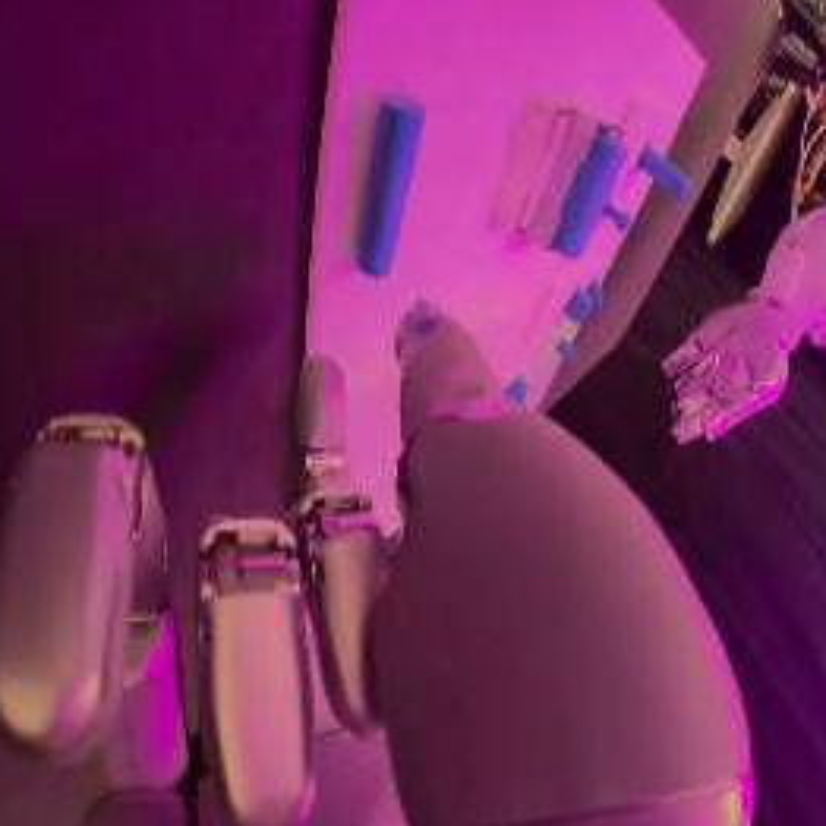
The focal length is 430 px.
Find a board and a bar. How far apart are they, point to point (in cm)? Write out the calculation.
Board: at (487, 33), depth ≈ 12.0 cm
Bar: at (392, 184), depth ≈ 11.9 cm
Offset in the image plane ≈ 6.4 cm
Depth offset = 12.0 - 11.9 = 0.1 cm
Total distance = √(offset in the image plane² + depth offset²) = √(6.4² + 0.1²) = 6.4 cm
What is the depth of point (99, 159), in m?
0.070
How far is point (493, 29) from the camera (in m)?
0.120
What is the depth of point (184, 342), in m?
0.120
